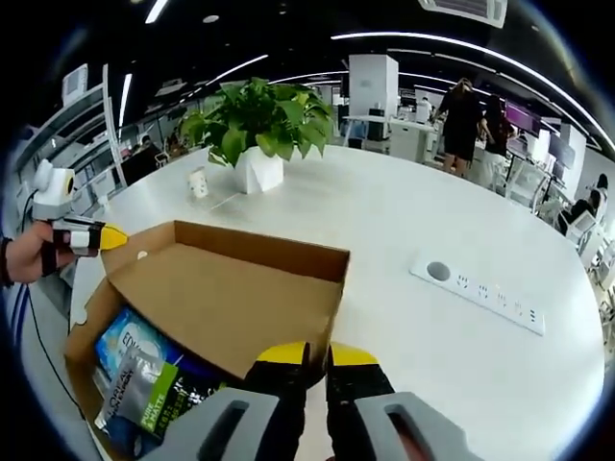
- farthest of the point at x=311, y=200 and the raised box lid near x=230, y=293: The point at x=311, y=200.
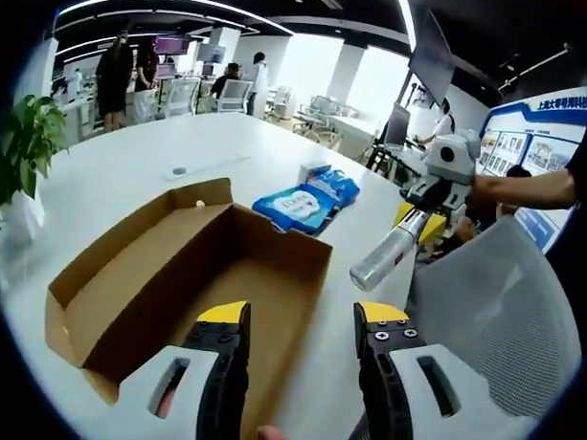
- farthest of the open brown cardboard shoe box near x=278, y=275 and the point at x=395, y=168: The point at x=395, y=168.
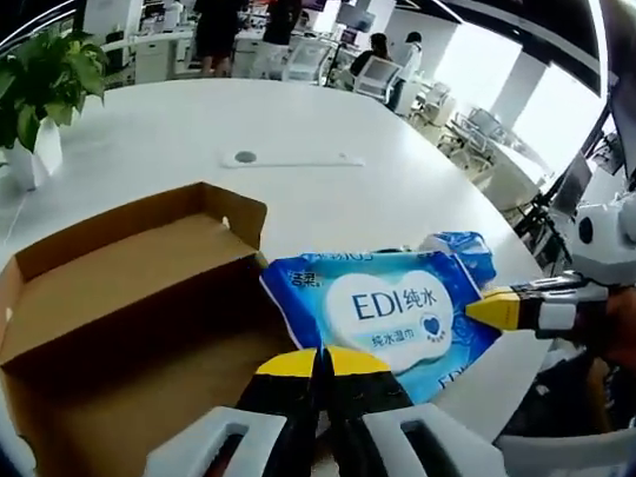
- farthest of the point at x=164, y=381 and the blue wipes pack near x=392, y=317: The point at x=164, y=381.
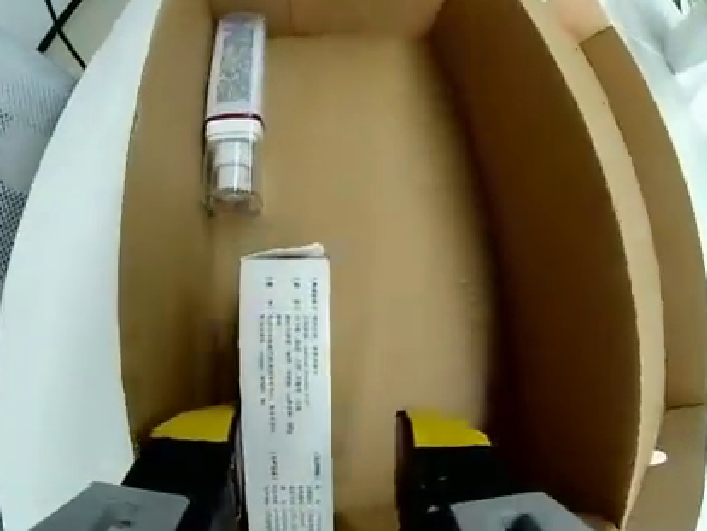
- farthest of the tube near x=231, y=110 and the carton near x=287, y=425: The tube.
